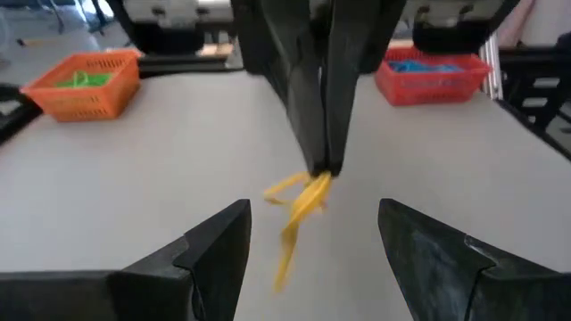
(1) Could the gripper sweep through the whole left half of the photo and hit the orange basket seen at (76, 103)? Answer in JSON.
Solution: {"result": "yes"}
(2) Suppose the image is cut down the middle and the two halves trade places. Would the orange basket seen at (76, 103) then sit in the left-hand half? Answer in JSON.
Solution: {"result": "no"}
